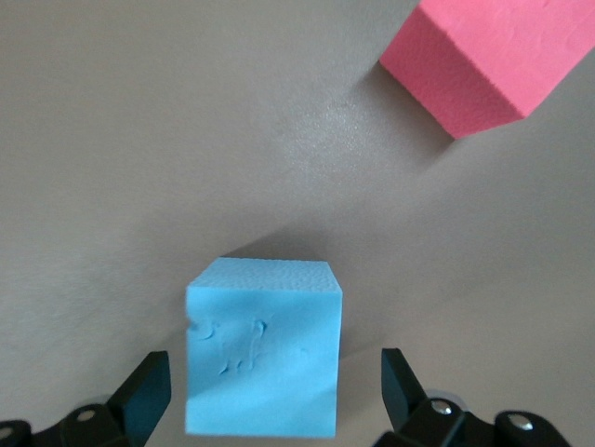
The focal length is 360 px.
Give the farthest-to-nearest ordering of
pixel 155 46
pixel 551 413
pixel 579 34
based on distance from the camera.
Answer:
pixel 551 413, pixel 155 46, pixel 579 34

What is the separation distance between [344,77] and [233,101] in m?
0.06

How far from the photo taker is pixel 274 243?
194 mm

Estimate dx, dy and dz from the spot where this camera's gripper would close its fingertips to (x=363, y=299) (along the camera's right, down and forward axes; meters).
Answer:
(0.046, -0.019, 0.034)

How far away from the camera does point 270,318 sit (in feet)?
0.45

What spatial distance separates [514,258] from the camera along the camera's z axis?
199mm

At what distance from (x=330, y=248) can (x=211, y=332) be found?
8.2cm

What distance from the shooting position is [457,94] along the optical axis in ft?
0.51

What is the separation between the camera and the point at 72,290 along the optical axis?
7.56 inches

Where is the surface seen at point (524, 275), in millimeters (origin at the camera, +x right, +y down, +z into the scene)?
(126, 28, 200)

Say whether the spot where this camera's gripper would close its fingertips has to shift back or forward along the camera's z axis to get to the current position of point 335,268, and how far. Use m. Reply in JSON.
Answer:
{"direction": "forward", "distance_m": 0.032}

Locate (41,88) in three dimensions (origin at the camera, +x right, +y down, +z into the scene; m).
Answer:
(-0.133, -0.070, 0.183)

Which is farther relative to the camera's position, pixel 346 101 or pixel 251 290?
pixel 346 101

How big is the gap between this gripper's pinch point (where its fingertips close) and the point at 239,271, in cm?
4.2

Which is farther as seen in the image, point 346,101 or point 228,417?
point 346,101

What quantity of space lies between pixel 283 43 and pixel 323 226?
0.10 metres

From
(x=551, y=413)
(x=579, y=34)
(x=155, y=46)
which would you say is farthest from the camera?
(x=551, y=413)

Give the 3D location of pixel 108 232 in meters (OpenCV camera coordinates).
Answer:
(-0.102, 0.004, 0.190)

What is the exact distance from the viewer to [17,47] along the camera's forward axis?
0.18 metres

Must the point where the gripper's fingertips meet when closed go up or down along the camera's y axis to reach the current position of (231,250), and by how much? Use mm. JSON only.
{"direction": "up", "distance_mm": 46}

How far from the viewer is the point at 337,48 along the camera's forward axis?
187mm

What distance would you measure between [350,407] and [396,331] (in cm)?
5.1

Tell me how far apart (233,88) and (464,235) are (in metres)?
0.15

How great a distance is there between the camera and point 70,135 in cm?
18.5

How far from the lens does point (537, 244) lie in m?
0.20

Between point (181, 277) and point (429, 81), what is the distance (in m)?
0.16
